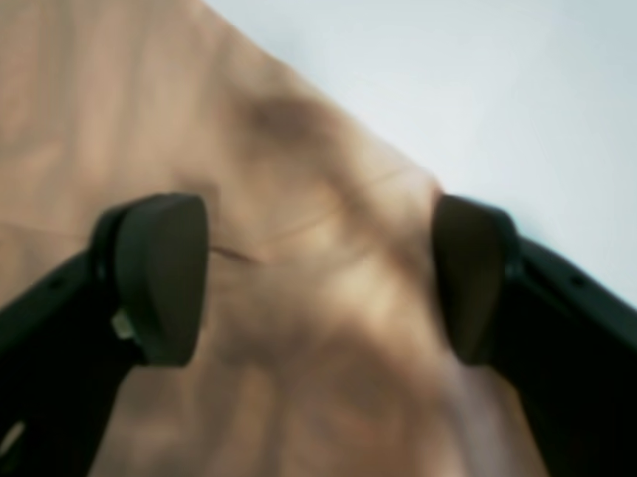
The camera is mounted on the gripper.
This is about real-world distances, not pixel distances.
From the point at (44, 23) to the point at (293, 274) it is 6.9 inches.
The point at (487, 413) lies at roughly 4.2 inches from the camera.
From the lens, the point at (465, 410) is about 4.2 inches away.
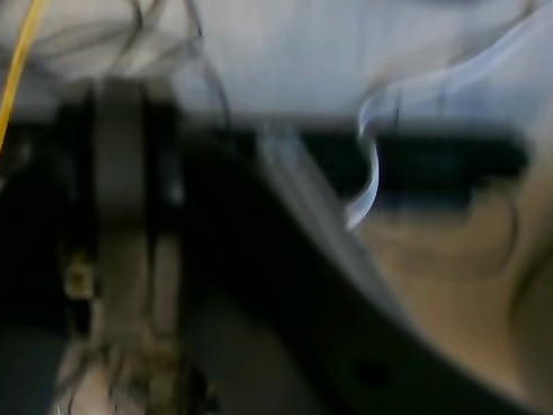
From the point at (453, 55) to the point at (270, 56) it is 4.1 inches.
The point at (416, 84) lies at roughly 14.2 inches from the camera.
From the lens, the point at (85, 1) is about 10.7 inches away.
